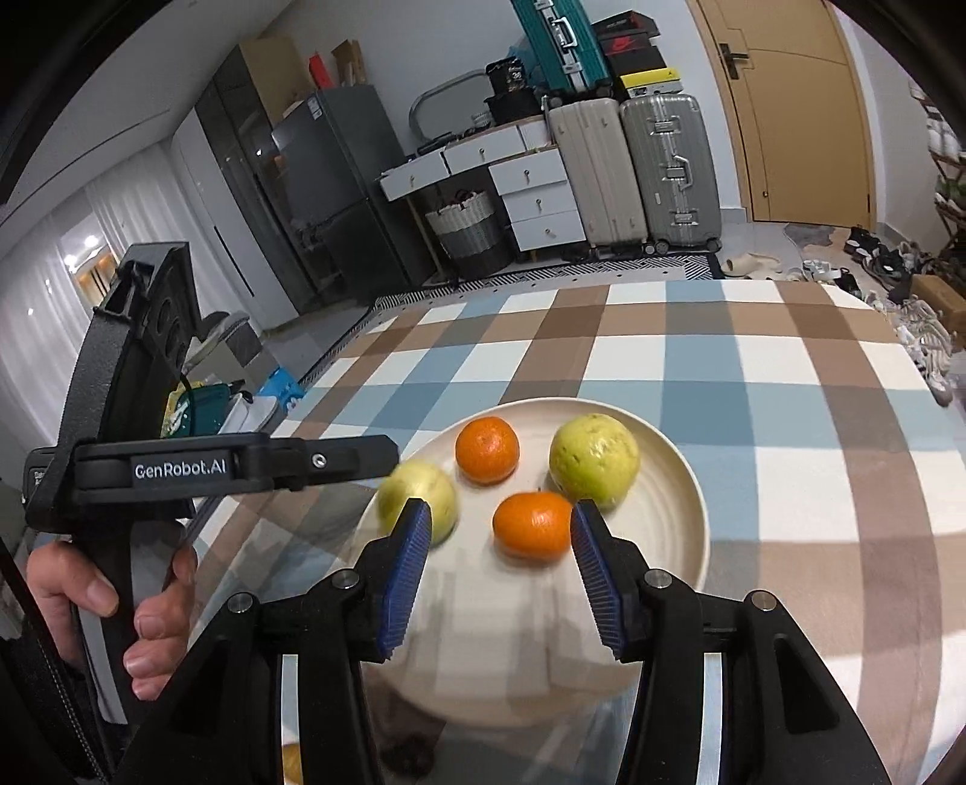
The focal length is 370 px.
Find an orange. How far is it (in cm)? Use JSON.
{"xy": [488, 445], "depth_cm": 22.3}
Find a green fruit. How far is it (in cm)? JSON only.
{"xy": [595, 456], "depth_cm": 17.3}
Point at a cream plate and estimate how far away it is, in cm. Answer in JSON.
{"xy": [501, 647], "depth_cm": 15.7}
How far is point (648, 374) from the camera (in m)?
0.271
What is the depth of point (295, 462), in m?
0.124
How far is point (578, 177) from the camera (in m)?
1.347
